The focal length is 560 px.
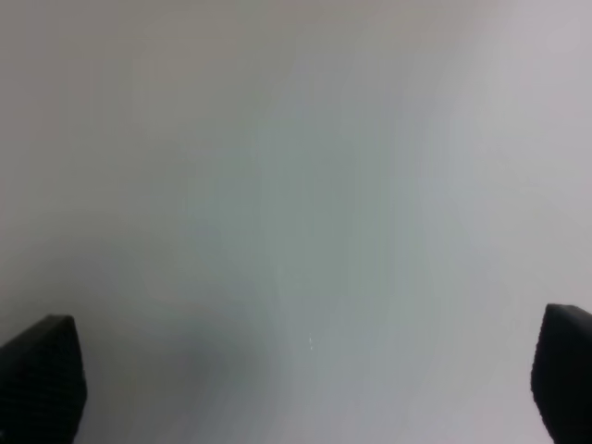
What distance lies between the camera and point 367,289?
31.4cm

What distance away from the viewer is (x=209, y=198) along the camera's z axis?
33.7 centimetres

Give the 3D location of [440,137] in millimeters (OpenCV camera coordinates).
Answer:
(91, -55, 361)

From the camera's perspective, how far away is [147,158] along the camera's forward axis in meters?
0.341

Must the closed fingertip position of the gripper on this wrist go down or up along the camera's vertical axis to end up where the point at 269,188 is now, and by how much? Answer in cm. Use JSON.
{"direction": "up", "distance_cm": 5.1}

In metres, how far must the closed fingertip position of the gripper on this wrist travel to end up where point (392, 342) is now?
0.192

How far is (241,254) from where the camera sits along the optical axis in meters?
0.322

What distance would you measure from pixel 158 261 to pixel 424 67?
218 mm

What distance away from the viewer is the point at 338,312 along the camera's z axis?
30.8 centimetres

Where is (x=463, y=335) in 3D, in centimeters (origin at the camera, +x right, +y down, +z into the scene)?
(8.9, 6.1, 30.5)

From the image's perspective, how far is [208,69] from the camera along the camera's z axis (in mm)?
354

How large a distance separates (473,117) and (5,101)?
289 millimetres

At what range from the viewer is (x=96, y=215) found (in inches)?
12.97

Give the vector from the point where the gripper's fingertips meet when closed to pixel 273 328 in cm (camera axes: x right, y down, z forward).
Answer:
(-1.6, 2.7, 18.3)

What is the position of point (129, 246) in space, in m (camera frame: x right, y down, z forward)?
(-0.096, 0.014, 0.322)

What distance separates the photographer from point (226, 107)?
1.136ft

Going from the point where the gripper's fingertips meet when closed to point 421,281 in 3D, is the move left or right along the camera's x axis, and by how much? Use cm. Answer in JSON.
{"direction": "right", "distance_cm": 6.7}

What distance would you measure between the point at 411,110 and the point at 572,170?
10.6 cm

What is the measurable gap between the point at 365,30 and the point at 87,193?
21.6 cm

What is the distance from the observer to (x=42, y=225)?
325 millimetres

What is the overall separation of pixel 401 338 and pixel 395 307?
0.017 metres

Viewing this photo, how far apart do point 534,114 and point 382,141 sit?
103mm
